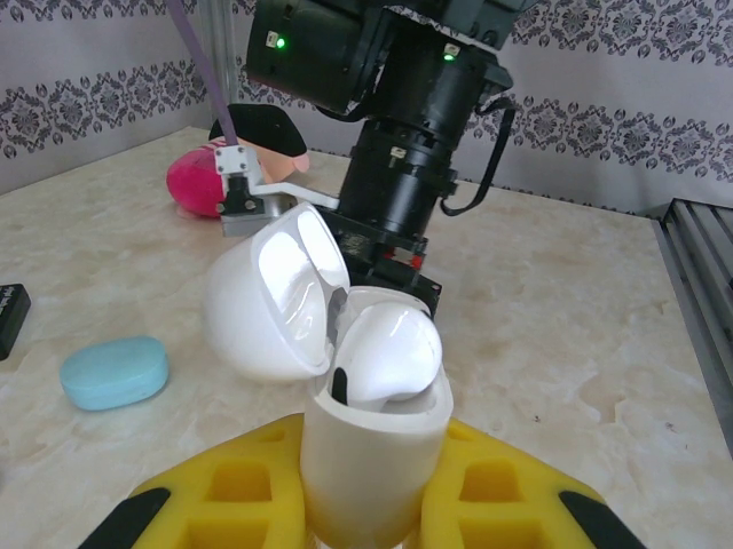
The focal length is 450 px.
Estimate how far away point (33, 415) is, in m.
0.266
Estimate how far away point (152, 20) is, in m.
0.637
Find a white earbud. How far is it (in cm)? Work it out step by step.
Position in the image: (391, 349)
Endpoints: (341, 343), (436, 374)
Apparent span = sqrt((436 - 341)**2 + (374 - 343)**2) = 100 px
True span ~ 1.5 cm
Distance = focal length * true span / apparent span = 450 * 1.5 / 100 = 6.8 cm
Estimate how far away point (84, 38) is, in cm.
55.3
